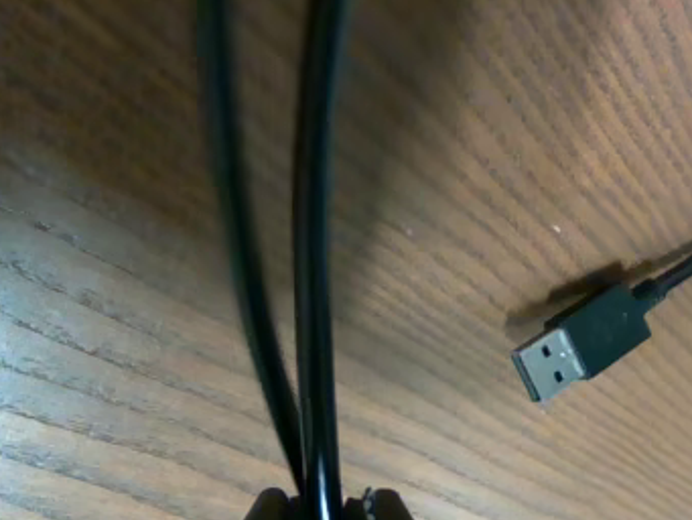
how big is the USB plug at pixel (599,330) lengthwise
3.7cm
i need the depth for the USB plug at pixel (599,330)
14.6cm
